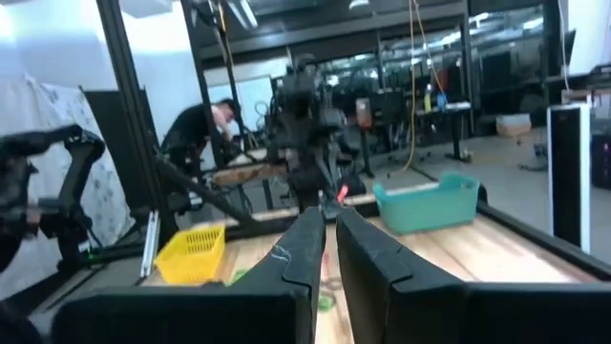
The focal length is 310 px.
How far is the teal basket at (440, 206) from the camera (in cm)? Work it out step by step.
Actual span ≈ 19.4 cm
Opposite edges: (379, 210), (477, 197)
Span in pixels = √((477 - 379)² + (210 - 197)²) = 99 px
Depth = focal length · actual span / span in pixels = 310 · 19.4 / 99 = 60.7 cm
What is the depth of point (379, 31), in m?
3.46
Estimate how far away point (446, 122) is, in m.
4.01
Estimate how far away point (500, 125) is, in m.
4.09
